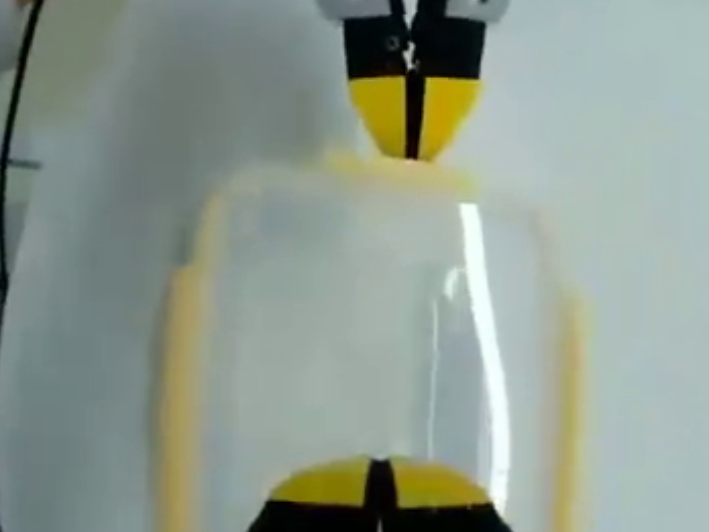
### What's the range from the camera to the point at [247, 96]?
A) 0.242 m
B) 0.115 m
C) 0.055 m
A

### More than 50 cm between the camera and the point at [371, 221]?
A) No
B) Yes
A

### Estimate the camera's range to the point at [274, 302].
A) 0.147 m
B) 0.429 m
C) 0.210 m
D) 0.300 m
C

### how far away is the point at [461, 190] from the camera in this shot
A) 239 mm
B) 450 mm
A

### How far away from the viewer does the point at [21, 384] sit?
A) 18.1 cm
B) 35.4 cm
A

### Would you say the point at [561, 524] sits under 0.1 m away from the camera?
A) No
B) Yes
A

